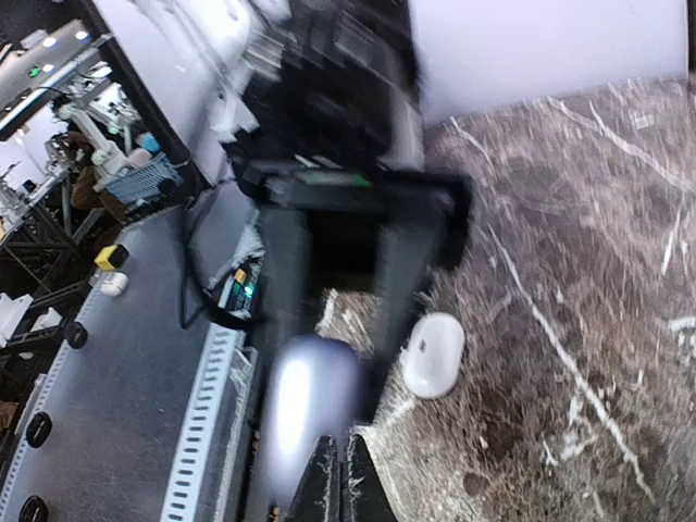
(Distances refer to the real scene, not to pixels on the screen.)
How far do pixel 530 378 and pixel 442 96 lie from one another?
0.47 meters

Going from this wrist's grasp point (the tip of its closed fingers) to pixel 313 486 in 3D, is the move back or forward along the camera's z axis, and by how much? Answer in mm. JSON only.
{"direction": "back", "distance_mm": 26}

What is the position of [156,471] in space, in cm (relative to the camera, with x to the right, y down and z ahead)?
(-17.0, 19.6, 28.4)

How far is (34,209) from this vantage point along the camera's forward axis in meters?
2.37

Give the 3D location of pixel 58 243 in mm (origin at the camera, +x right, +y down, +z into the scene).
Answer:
(-2435, -165, 2624)

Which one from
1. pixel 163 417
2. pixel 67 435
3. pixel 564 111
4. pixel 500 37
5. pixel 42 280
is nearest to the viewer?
pixel 163 417

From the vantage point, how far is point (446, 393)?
251mm

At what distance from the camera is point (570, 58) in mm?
475

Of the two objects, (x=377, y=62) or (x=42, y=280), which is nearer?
(x=377, y=62)

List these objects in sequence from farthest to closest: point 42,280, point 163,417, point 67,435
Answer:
point 42,280, point 67,435, point 163,417

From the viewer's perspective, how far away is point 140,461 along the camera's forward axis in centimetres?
29.7

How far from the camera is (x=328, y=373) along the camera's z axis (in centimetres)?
11.5

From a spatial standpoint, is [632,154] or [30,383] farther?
[30,383]

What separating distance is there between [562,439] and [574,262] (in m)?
0.15

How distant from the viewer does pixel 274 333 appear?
0.437ft

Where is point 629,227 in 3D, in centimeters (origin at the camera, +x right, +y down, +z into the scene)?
(27.2, -3.2, 27.3)

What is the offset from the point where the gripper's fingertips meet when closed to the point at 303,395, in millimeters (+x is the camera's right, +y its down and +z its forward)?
(-11, -9, 20)

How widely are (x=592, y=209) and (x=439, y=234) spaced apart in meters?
0.28

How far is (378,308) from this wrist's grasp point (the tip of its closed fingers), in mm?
52

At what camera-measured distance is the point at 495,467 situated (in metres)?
0.20

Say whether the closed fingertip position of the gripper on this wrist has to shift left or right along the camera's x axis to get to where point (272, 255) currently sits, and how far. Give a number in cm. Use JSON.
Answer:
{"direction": "left", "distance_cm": 2.5}

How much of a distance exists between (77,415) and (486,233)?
0.54m

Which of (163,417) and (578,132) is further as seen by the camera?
(578,132)

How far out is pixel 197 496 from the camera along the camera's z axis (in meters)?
0.25

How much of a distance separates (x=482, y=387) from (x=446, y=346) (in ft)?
0.13

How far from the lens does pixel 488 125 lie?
0.48 meters

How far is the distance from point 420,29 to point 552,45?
0.23m
